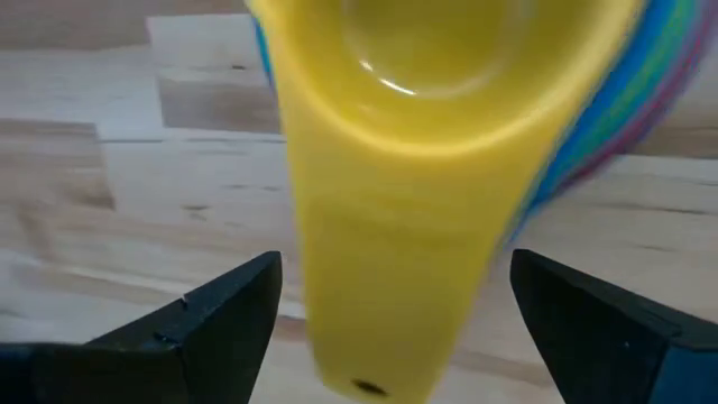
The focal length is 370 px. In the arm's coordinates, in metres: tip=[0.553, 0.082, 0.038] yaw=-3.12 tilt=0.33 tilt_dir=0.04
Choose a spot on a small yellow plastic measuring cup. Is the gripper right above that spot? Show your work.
Small yellow plastic measuring cup: pixel (434, 89)
Going straight down, the gripper lands at: (400, 264)
Offset right in the picture ≈ 0.010 m
Offset up in the picture ≈ 0.052 m
Picture right, in the arm's axes = (cos(yaw), sin(yaw)) = (cos(-3.12), sin(-3.12)) = (-1.000, -0.022)
Picture up, in the arm's axes = (-sin(yaw), cos(yaw)) = (0.022, -1.000)
Move = offset right * picture right + offset up * picture up = 0.010 * (-1.000, -0.022) + 0.052 * (0.022, -1.000) = (-0.009, -0.052) m
Goal = tip + move = (0.553, 0.082) + (-0.009, -0.052) = (0.544, 0.030) m
Length of the move = sqrt((-0.009)^2 + (-0.052)^2) = 0.053 m
Lined up (within 0.02 m)? 0.053 >= 0.02, so no
